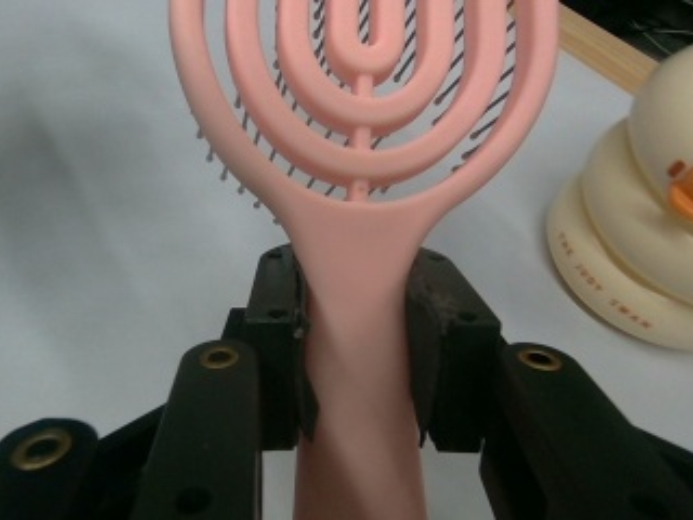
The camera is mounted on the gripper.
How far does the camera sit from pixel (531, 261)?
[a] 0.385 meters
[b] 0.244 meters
b
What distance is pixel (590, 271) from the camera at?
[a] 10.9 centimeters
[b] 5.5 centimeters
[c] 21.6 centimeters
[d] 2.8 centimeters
c
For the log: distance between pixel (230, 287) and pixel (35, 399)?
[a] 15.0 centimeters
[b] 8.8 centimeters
b
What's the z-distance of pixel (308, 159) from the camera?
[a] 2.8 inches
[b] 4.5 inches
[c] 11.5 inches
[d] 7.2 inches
a
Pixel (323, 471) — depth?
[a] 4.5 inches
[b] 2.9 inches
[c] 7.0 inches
b
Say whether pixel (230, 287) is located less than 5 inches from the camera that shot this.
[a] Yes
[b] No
b
